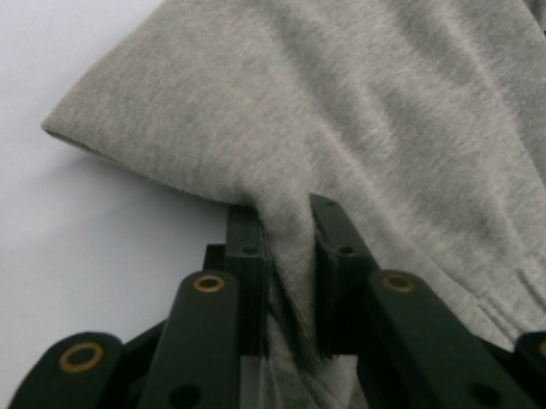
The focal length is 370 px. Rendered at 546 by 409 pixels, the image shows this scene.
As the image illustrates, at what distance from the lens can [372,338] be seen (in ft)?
0.235

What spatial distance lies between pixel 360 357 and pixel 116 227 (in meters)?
0.082

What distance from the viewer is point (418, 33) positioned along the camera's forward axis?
0.136 metres

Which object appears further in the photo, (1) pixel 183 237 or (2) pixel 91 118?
(1) pixel 183 237

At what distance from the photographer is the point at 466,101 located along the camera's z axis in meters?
0.123

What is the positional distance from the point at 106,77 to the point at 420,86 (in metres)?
0.095

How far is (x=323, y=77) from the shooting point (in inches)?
4.55

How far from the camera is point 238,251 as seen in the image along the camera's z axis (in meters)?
0.077

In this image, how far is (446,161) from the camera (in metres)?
0.108

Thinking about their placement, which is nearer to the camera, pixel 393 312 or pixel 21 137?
pixel 393 312

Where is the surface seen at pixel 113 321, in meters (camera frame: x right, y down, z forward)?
(-0.048, 0.035, 0.107)

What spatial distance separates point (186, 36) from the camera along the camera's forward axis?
0.324 ft

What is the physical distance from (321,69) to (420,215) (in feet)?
0.174

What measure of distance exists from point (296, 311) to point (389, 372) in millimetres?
25

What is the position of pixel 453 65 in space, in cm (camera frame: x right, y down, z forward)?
(6.1, -4.7, 13.1)

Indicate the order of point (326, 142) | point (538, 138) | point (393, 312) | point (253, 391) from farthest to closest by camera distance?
point (538, 138) > point (326, 142) > point (253, 391) > point (393, 312)

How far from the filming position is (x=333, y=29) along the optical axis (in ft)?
0.402
